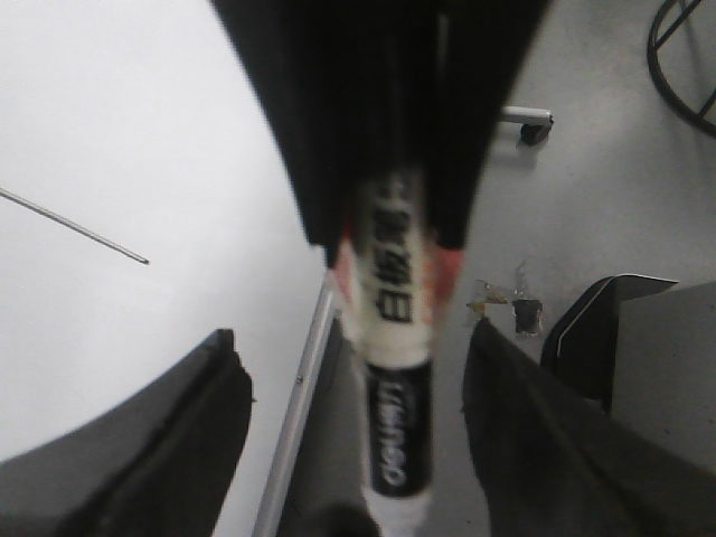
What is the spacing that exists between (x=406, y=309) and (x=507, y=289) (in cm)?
103.9

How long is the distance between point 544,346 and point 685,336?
377 mm

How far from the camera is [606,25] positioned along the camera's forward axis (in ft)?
4.476

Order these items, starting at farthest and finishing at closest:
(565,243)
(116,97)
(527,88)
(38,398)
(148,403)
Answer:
1. (527,88)
2. (565,243)
3. (116,97)
4. (38,398)
5. (148,403)

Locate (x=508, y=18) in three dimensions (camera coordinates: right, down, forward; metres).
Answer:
(0.019, -0.029, 0.070)

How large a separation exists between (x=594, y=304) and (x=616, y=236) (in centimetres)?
31.1

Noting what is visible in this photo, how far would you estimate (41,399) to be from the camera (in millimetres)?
280

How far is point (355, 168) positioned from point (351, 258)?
1.9cm

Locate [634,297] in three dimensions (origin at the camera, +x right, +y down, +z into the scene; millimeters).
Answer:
(437, 85, 876)

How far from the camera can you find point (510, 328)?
1.043 metres

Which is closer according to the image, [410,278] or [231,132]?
[410,278]

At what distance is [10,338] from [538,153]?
46.30 inches

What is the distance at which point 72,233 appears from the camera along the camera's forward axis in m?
0.294

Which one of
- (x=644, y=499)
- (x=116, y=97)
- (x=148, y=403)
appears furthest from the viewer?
(x=116, y=97)

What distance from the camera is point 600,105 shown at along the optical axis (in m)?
1.282

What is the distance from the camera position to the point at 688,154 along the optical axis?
119.0 centimetres

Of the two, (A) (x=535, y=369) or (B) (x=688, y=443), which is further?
(B) (x=688, y=443)

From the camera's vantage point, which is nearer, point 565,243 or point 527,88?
point 565,243

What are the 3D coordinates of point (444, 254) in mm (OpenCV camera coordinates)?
(15, 2, 97)

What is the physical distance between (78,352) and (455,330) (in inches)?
33.31

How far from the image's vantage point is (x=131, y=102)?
31.8 centimetres

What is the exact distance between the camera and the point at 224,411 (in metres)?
0.105

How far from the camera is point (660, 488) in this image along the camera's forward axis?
0.063 meters
